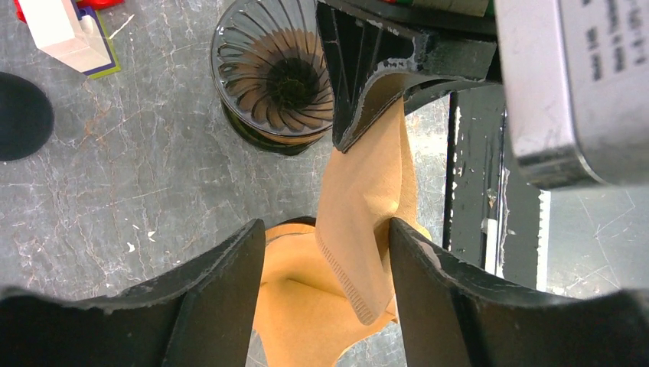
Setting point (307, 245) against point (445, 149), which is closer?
point (307, 245)

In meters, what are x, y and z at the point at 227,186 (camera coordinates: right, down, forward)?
(-0.114, 0.003, 0.368)

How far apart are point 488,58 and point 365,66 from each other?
0.212 feet

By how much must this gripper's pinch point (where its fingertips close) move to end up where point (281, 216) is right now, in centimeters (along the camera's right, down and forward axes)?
(-5.3, 1.8, 22.5)

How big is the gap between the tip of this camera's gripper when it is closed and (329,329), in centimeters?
10.6

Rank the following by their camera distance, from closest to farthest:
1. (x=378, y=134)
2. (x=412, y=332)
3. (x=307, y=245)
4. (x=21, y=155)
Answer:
(x=412, y=332)
(x=378, y=134)
(x=307, y=245)
(x=21, y=155)

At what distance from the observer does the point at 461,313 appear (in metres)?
0.067

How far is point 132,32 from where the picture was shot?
0.361 m

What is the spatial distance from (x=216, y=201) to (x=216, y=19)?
8.08 inches

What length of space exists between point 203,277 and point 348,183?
9.0 cm

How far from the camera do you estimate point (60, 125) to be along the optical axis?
351 millimetres

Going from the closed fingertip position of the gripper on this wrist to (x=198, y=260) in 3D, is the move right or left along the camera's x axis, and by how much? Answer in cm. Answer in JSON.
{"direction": "left", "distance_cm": 3.6}

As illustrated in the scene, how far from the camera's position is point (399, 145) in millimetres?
138

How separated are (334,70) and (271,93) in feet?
0.407

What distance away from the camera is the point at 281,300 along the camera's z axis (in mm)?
253

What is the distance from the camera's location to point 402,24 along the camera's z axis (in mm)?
87

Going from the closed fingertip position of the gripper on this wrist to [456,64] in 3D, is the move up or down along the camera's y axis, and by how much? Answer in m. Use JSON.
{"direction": "up", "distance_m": 0.049}

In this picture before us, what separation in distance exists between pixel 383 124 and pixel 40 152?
1.272 ft

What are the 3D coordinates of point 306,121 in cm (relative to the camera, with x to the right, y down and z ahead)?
(-1.7, -4.6, 24.1)

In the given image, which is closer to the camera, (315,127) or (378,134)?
(378,134)

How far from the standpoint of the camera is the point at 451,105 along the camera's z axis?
0.400 metres

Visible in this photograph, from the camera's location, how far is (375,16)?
97mm

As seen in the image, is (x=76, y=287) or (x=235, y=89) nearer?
(x=235, y=89)

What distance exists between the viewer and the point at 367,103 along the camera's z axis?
0.436 ft

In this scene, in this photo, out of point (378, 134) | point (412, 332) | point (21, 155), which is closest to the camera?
point (412, 332)

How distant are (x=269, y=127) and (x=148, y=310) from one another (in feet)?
0.605

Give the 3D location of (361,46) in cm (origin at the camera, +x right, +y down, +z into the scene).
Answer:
(1.4, -6.0, 14.3)
